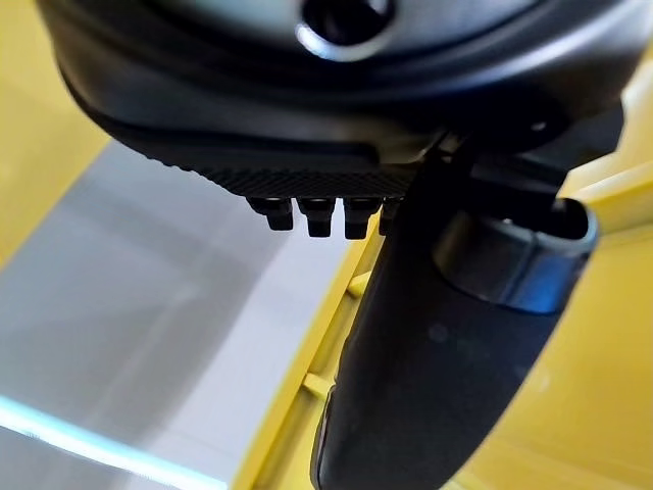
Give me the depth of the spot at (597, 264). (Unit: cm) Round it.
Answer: 15 centimetres from the camera.
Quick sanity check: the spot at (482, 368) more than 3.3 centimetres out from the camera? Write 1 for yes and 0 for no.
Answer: 1
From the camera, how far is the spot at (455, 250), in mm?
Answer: Depth: 54 millimetres.
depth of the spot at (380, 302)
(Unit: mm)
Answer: About 66 millimetres.
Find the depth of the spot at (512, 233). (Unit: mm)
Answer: That's 50 millimetres.
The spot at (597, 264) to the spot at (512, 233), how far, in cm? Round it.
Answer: Close to 14 centimetres.
